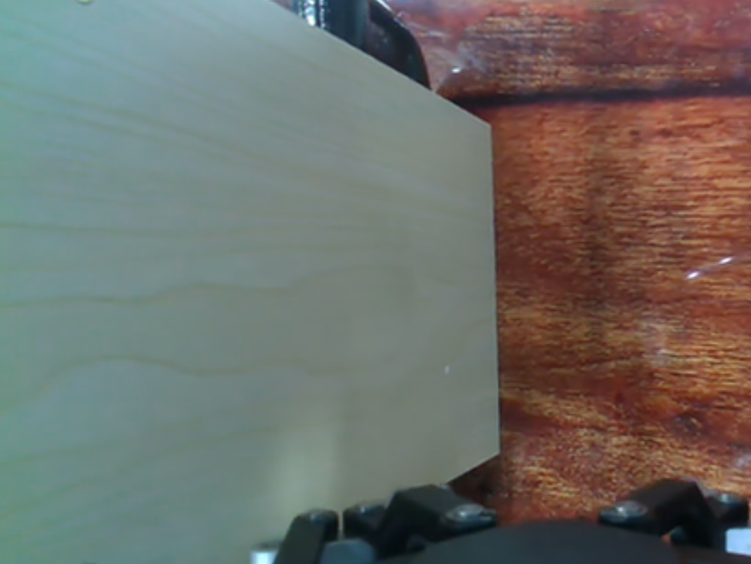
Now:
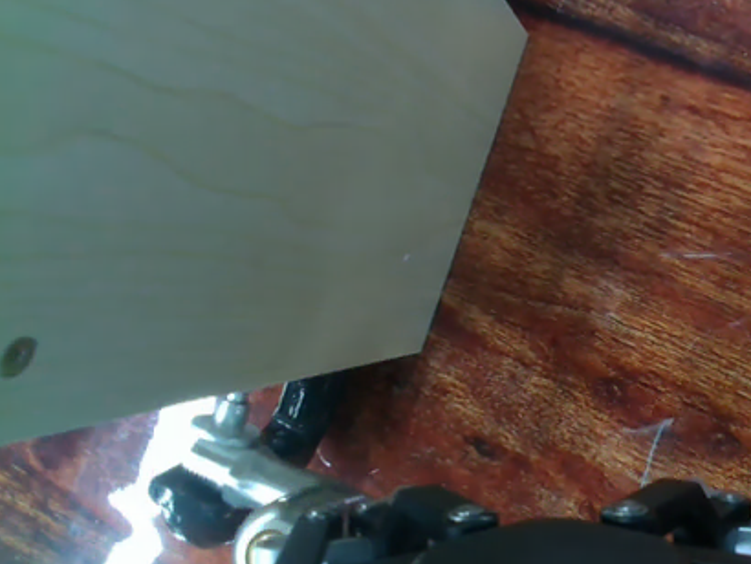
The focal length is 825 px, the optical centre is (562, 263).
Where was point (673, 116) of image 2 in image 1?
[648, 146]
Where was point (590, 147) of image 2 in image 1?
[584, 203]
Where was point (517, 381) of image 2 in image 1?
[599, 448]
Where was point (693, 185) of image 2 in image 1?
[691, 202]
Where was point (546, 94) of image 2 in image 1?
[526, 171]
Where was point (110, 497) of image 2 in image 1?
out of view
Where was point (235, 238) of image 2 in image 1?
[261, 409]
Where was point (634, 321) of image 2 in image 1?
[686, 349]
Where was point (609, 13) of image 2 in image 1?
[555, 78]
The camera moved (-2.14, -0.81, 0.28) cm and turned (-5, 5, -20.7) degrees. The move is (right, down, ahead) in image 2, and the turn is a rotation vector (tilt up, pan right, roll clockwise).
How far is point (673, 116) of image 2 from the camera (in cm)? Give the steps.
Same point in image 1: (648, 146)
Lens distortion: small
Corrected for the turn = (648, 146) rotated by (5, -5, 20.7) degrees = (627, 100)
Parallax in x = 627 - 673 = -46 px
Pixels from centre = 627 - 562 = 65 px
Depth = (focal length × move right - pixels from centre × move ahead) / parallax = (825 × (-2.14) - 65 × 0.28) / (-46) = (-1765.5 - 18.2) / (-46) = -1783.7 / (-46) = 38.8 cm
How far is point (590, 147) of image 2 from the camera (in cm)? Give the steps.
Same point in image 1: (584, 203)
Lens distortion: small
Corrected for the turn = (584, 203) rotated by (5, -5, 20.7) degrees = (546, 130)
Parallax in x = 546 - 590 = -44 px
Pixels from centre = 546 - 562 = -16 px
Depth = (focal length × move right - pixels from centre × move ahead) / parallax = (825 × (-2.14) - (-16) × 0.28) / (-44) = (-1765.5 - (-4.48)) / (-44) = -1761.02 / (-44) = 40.0 cm
